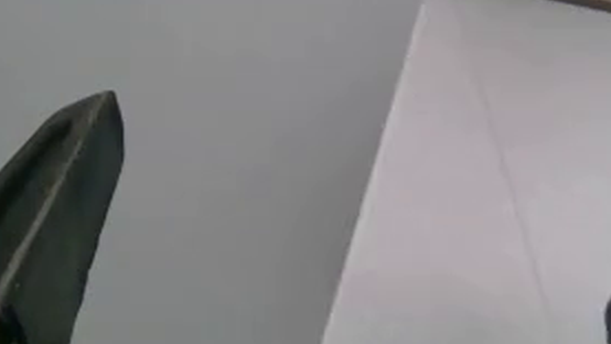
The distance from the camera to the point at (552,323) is 0.963 meters.
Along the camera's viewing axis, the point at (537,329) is 0.949 meters out.
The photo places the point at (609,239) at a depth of 1.148 meters.
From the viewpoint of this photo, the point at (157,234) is 0.573 meters away.
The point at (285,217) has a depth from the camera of 0.575 meters.
